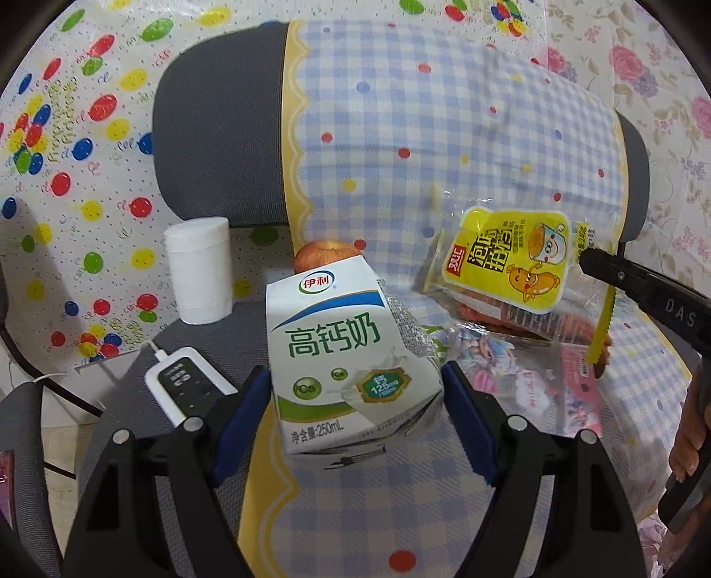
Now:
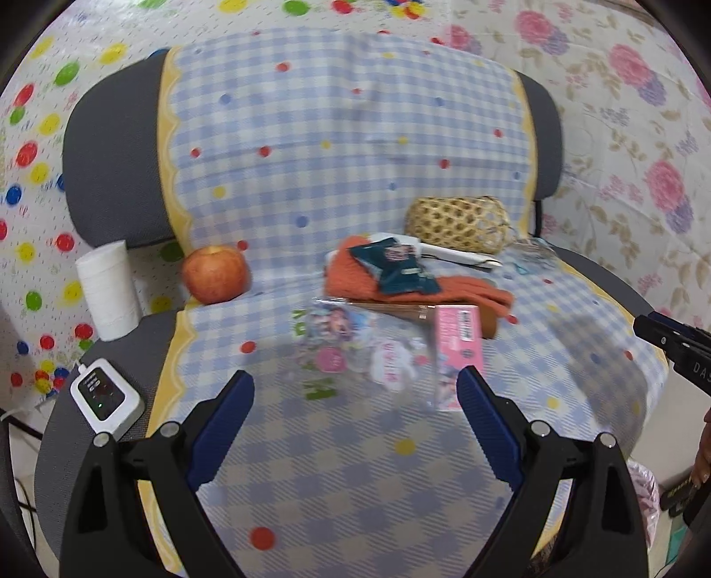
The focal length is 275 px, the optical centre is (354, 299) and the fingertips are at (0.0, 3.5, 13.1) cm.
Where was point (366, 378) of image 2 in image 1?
[510, 403]
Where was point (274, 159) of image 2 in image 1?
[412, 163]
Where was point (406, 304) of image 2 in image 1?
[531, 336]
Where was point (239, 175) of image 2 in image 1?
[374, 172]
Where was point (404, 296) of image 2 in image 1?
[531, 328]
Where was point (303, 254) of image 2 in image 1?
[422, 265]
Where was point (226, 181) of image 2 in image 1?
[358, 176]
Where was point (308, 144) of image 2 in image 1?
[447, 155]
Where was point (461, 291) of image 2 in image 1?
[578, 330]
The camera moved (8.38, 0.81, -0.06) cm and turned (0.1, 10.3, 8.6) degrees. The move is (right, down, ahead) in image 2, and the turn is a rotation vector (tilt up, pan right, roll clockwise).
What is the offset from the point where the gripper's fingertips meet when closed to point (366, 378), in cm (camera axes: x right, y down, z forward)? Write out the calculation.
In image 1: (510, 403)
Lens distortion: too large to triangulate
Depth ≈ 19.9 cm
Right of the camera ≈ 0.9 cm
Down from the camera ≈ 5.9 cm
From the fingertips = (right, down, depth) - fingertips = (0.9, 5.9, 19.9) - (0.0, 3.5, 13.1) = (0.9, 2.4, 6.8) cm
Between the fingers? no
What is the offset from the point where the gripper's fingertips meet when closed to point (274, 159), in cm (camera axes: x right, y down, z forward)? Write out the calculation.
In image 1: (412, 163)
Lens distortion: too large to triangulate
Depth ≈ 27.6 cm
Right of the camera ≈ -9.2 cm
Down from the camera ≈ -16.1 cm
From the fingertips = (right, down, depth) - fingertips = (-9.2, -16.1, 27.6) - (0.0, 3.5, 13.1) = (-9.2, -19.6, 14.5) cm
Between the fingers? no
